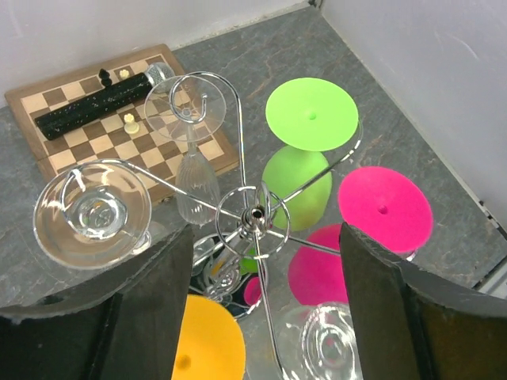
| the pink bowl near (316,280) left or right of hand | right |
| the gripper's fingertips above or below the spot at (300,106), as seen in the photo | below |
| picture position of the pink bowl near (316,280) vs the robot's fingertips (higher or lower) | lower |
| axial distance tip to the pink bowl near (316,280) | 6 centimeters |
